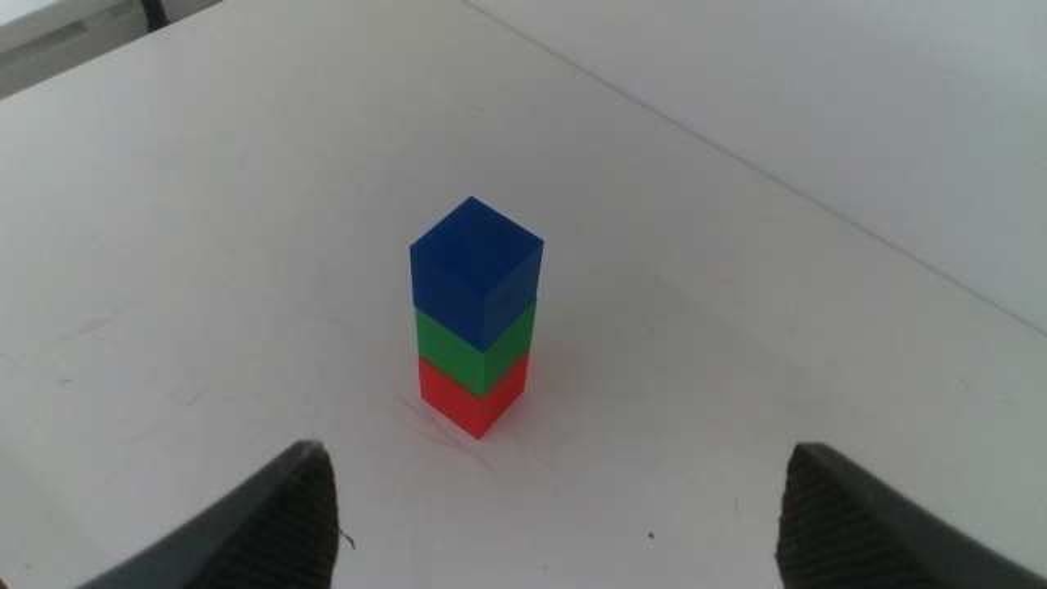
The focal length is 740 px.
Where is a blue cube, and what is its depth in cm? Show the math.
Position in the image: (478, 252)
Opposite edges: (439, 321), (509, 220)
Apparent size = sqrt((509 - 439)**2 + (321 - 220)**2) = 123 px
Real size ~ 6.6 cm
Distance = focal length * real size / apparent size = 740 * 6.6 / 123 = 39.7 cm
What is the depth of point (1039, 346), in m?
0.57
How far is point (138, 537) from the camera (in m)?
0.42
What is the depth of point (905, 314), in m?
0.57
